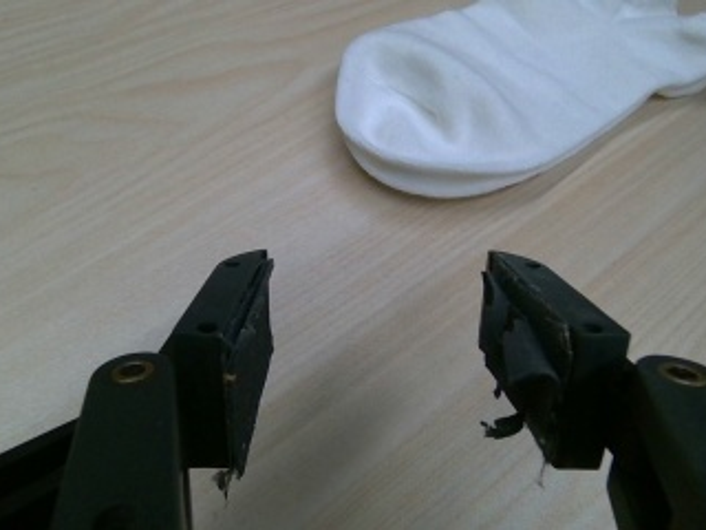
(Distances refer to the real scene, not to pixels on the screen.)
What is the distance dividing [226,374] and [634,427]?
2.33 inches

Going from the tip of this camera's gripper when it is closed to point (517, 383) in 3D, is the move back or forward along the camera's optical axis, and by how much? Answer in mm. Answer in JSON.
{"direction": "back", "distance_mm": 33}

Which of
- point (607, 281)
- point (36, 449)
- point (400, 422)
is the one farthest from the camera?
point (607, 281)

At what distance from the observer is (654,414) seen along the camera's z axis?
0.204 feet

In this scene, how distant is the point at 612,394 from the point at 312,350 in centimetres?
8.1

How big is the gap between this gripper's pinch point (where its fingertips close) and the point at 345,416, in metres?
0.037

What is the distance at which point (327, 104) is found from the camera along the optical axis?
181 millimetres

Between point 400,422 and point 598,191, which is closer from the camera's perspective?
point 400,422

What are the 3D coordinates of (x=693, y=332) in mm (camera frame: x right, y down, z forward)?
(108, 21, 155)

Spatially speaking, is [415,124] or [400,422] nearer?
[400,422]

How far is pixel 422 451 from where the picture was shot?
12.7 centimetres

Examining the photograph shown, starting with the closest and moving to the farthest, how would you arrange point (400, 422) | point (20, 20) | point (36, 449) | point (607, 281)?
point (36, 449) → point (400, 422) → point (607, 281) → point (20, 20)

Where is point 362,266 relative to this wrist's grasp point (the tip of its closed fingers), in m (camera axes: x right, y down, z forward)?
(-0.003, -0.007, 0.037)

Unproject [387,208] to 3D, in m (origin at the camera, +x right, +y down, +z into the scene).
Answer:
(0.011, -0.019, 0.162)

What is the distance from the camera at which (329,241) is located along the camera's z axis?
154 mm

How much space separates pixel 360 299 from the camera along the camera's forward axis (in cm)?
14.5

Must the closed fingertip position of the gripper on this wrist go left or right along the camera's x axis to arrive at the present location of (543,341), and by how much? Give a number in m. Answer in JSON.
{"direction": "right", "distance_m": 0.025}

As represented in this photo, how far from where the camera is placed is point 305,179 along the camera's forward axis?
0.537 ft

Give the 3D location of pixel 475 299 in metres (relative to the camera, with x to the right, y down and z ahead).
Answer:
(0.038, 0.011, 0.150)

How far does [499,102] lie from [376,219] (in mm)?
64

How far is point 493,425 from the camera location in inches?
5.20

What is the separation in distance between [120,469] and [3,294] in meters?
0.110

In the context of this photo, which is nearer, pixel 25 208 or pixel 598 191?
pixel 25 208

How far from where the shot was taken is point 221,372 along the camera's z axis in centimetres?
7.1

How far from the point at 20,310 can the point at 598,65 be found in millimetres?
235

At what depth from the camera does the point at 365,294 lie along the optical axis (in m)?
0.146

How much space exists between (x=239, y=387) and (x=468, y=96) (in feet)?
0.461
